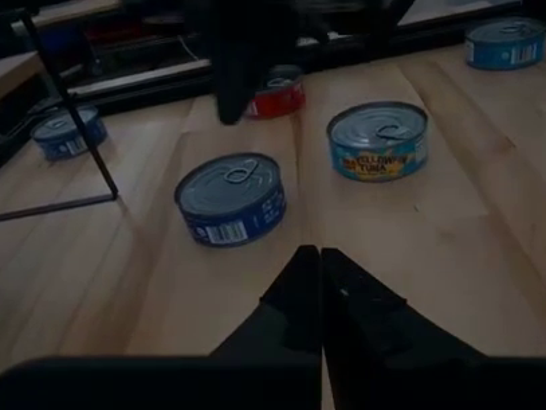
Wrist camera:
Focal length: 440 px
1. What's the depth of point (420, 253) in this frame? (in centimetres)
27.8 cm
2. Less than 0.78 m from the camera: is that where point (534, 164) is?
Yes
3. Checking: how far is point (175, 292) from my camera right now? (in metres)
0.301 m
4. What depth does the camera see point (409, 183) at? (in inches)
13.4 in
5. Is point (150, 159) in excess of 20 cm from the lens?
Yes
